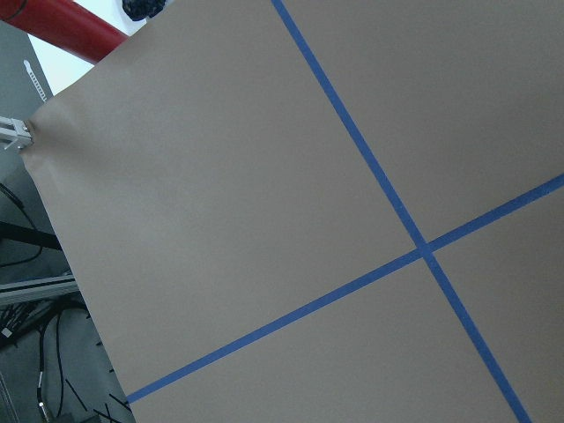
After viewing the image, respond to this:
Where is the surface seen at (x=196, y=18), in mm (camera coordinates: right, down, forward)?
(-101, -230, 483)

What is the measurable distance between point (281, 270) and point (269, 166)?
0.113 m

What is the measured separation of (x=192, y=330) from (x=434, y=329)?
0.262 metres

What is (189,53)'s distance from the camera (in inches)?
19.07

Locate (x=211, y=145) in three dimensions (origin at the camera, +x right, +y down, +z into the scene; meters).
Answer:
(-0.081, -0.078, 0.471)

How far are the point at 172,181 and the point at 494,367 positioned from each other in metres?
0.387

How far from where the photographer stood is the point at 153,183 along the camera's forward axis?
0.493m

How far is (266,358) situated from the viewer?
44.3 centimetres

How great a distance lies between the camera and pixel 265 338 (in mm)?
444

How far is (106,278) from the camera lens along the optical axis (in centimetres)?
50.9

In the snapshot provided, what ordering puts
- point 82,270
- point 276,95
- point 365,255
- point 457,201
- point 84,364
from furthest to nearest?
point 84,364 > point 82,270 > point 276,95 > point 365,255 > point 457,201

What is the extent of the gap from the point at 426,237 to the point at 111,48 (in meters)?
0.482

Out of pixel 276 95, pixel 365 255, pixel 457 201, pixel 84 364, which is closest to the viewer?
pixel 457 201

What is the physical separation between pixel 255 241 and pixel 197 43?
0.243 m

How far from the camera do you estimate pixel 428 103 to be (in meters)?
0.401

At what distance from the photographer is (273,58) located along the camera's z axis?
1.482ft

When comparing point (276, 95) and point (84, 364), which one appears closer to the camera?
point (276, 95)

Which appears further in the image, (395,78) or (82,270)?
(82,270)

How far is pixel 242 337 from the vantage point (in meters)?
0.452

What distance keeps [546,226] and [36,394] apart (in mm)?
1693

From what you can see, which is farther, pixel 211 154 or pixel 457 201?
pixel 211 154

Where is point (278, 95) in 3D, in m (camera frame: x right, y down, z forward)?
(-0.005, -0.130, 0.449)

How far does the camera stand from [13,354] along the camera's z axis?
150.4cm
